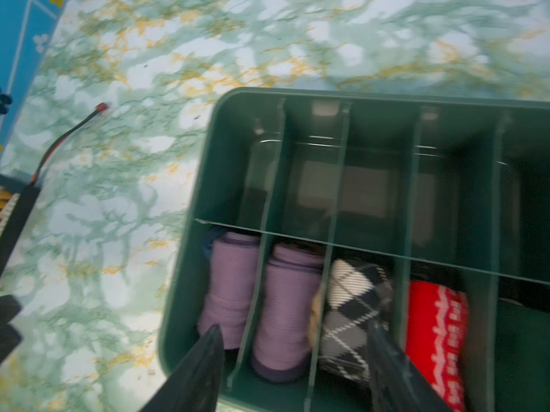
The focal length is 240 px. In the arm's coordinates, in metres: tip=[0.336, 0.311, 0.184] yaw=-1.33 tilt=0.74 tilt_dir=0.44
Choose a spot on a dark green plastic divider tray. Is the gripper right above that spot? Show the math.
Dark green plastic divider tray: at (481, 187)
Where the gripper would land: (315, 299)
Offset right in the image: about 0.139 m
Offset up in the image: about 0.084 m
Image right, in the arm's axes = (cos(yaw), sin(yaw)) = (cos(-1.33), sin(-1.33)) = (0.238, -0.971)
Image up, in the arm's axes = (-sin(yaw), cos(yaw)) = (0.971, 0.238)
Move = offset right * image right + offset up * image up = 0.139 * (0.238, -0.971) + 0.084 * (0.971, 0.238) = (0.115, -0.115) m
New position = tip + move = (0.336, 0.311) + (0.115, -0.115) = (0.451, 0.196) m
Distance to move = sqrt(0.115^2 + (-0.115)^2) = 0.163 m
Lined up (within 0.02 m)? 0.163 >= 0.02, so no
